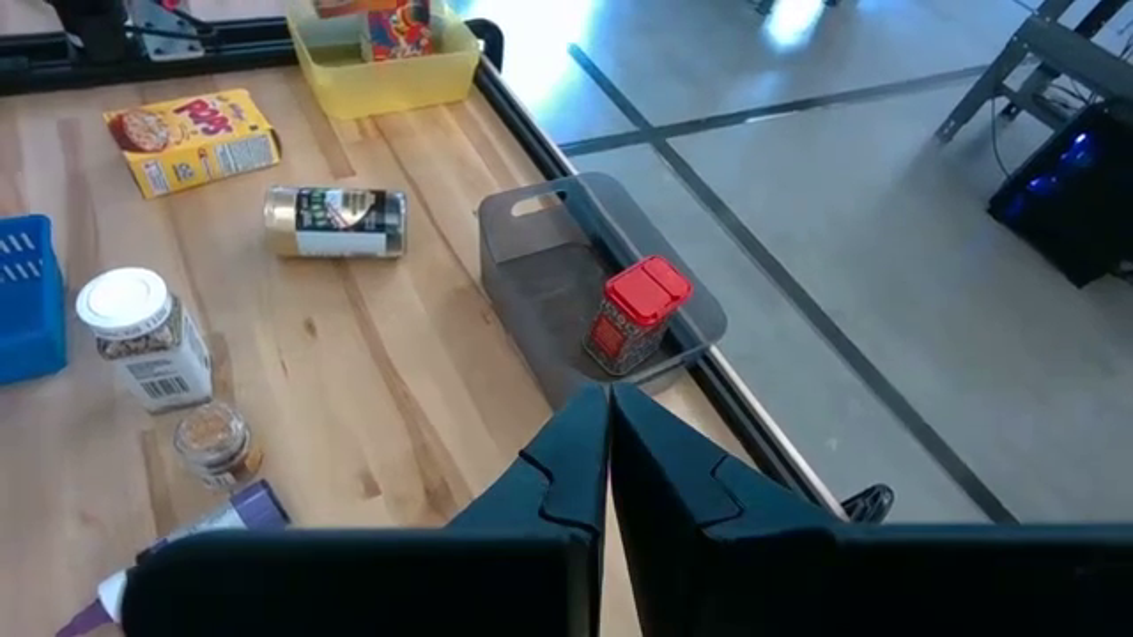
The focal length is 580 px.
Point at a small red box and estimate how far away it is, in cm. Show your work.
Position in the image: (650, 289)
Opposite edges: (601, 365), (666, 260)
Size in the image = √((666 − 601)² + (365 − 260)²) = 123 px
True size ≈ 10.1 cm
Depth = focal length × true size / size in the image = 580 × 10.1 / 123 = 47.6 cm
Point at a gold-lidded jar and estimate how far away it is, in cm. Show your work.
Position in the image: (324, 222)
Opposite edges: (264, 220), (405, 225)
Size in the image = √((405 − 264)² + (225 − 220)²) = 141 px
True size ≈ 11.1 cm
Depth = focal length × true size / size in the image = 580 × 11.1 / 141 = 45.7 cm
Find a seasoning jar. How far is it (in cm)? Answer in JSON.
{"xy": [135, 317], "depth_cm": 32.8}
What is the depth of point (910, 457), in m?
1.55
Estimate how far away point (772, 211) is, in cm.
206.7
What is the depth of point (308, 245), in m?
0.48
